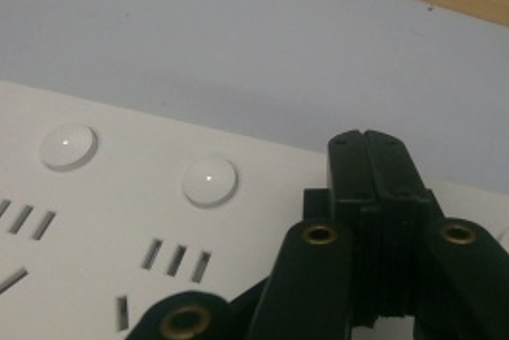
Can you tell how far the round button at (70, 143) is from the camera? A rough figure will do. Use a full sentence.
The range from the camera to the round button at (70, 143) is 11 centimeters.

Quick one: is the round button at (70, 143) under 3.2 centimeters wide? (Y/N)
Y.

